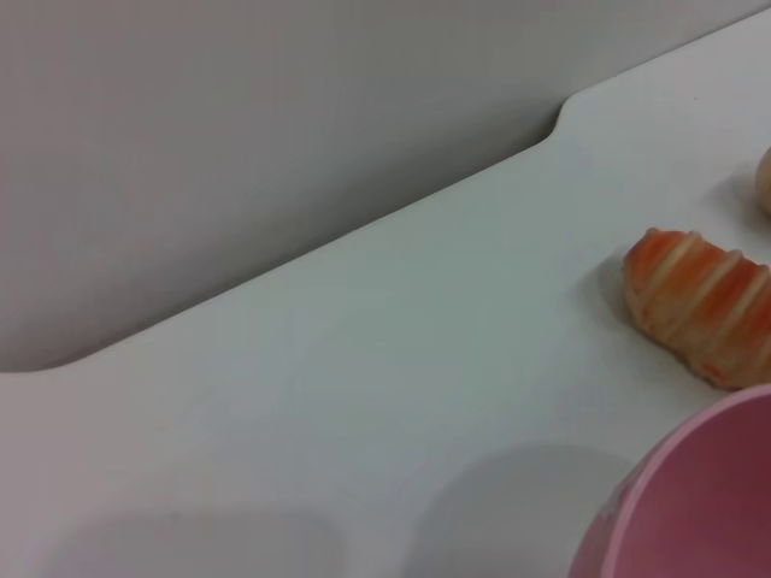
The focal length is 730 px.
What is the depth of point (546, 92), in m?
0.47
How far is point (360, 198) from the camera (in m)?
0.42
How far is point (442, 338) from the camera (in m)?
0.35
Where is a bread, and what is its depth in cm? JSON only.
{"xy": [705, 307], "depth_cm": 33.3}
